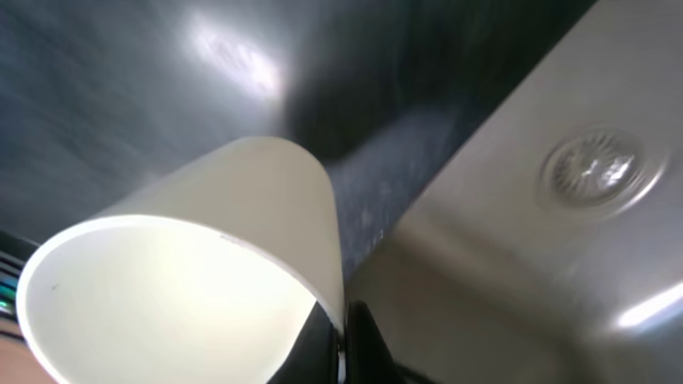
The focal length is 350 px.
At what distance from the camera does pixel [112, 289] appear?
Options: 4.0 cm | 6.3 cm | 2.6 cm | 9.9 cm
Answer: 9.9 cm
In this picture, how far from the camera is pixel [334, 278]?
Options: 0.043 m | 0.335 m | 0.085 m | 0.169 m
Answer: 0.085 m
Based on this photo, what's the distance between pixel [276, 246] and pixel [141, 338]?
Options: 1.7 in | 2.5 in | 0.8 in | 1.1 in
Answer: 2.5 in
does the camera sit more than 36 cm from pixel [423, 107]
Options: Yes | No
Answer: No
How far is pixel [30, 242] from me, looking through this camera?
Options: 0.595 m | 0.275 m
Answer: 0.275 m
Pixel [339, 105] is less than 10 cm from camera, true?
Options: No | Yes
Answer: No
